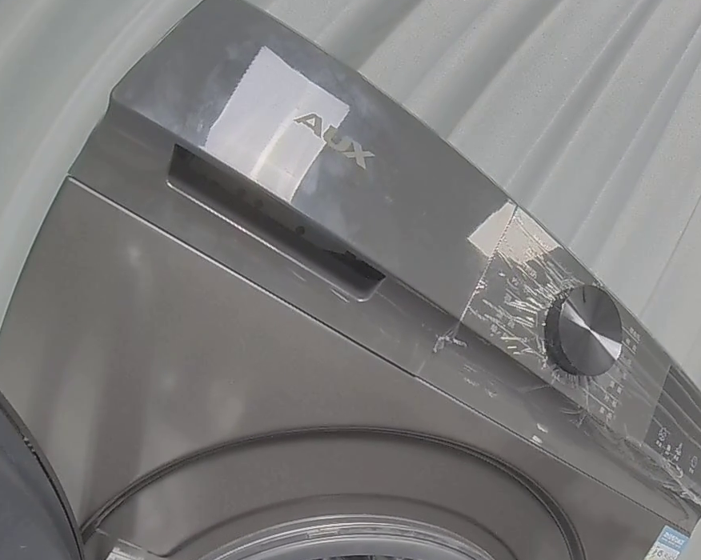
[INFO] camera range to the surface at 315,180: 21.5 centimeters
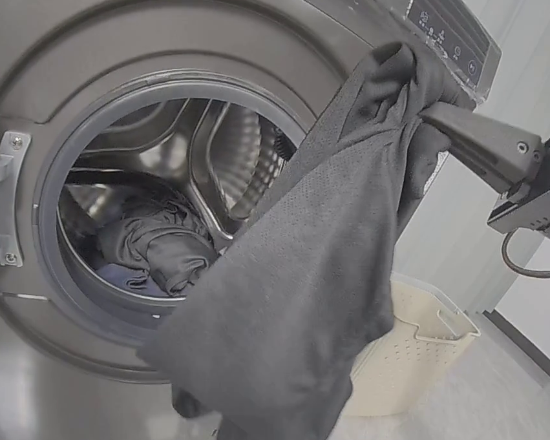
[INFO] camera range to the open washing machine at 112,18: 24.7 centimeters
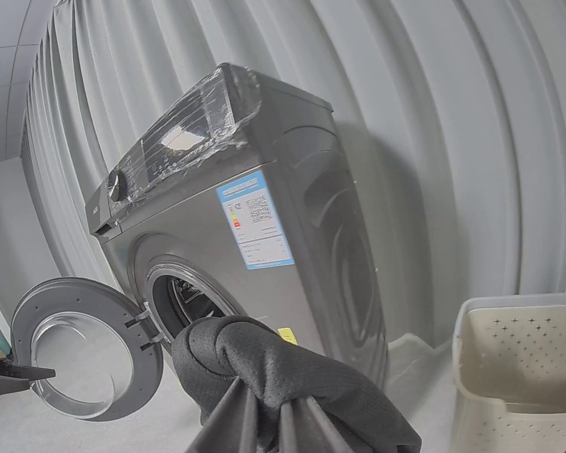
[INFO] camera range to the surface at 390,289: 73.3 centimeters
